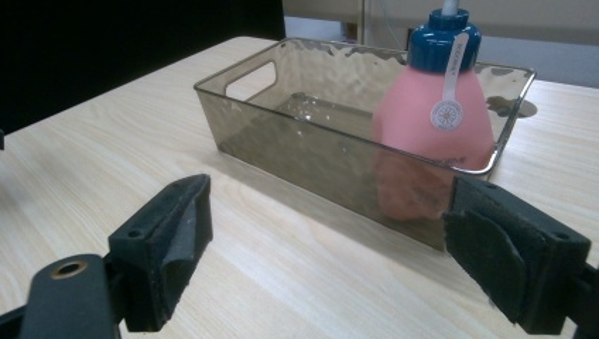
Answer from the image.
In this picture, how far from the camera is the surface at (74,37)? Roughly 79.0 centimeters from the viewpoint.
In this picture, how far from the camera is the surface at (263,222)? Roughly 25.6 centimeters from the viewpoint.
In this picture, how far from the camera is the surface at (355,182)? Roughly 22.7 centimeters from the viewpoint.
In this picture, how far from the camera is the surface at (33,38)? Roughly 71.6 centimeters from the viewpoint.
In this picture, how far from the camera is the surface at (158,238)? Roughly 6.7 centimeters from the viewpoint.
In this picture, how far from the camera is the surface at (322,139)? Roughly 21.9 centimeters from the viewpoint.
